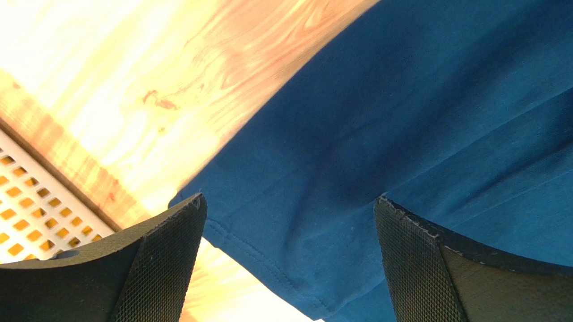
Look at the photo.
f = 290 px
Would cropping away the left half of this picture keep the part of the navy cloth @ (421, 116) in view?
yes
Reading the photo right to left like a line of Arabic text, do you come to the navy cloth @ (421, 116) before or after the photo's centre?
before
